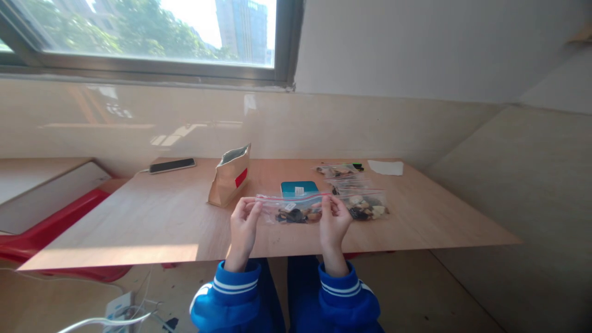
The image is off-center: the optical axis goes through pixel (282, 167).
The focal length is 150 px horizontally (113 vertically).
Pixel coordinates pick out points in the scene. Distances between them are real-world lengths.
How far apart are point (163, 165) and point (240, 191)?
39.3cm

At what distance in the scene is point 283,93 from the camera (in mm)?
519

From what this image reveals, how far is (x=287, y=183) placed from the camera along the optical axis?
1.781ft

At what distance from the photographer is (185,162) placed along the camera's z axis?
66.0 cm

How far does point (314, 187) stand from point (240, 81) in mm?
542

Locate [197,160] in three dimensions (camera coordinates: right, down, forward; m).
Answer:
(-0.385, -0.041, 0.669)

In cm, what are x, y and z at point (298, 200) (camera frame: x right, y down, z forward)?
(3.4, 9.1, 30.4)

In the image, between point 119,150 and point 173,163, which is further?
point 119,150

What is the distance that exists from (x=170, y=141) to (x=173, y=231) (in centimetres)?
219.9

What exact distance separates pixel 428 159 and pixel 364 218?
0.640m

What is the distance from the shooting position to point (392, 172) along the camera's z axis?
0.673 metres

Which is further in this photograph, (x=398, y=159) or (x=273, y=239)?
(x=398, y=159)

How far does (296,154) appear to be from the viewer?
2.314 ft

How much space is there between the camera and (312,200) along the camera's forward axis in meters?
0.311

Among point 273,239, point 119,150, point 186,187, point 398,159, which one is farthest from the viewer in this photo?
point 119,150

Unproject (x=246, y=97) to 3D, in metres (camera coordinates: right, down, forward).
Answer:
(-0.288, -0.739, 1.168)

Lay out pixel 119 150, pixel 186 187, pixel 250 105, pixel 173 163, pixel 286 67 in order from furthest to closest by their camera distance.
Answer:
pixel 119 150 → pixel 250 105 → pixel 173 163 → pixel 186 187 → pixel 286 67

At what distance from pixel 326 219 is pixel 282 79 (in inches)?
22.30

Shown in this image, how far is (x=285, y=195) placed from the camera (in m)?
0.499

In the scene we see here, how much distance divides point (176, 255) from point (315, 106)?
0.706 meters

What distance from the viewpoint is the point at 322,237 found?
27.1 centimetres

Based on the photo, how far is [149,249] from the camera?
1.141ft

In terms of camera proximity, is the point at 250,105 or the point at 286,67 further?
the point at 250,105
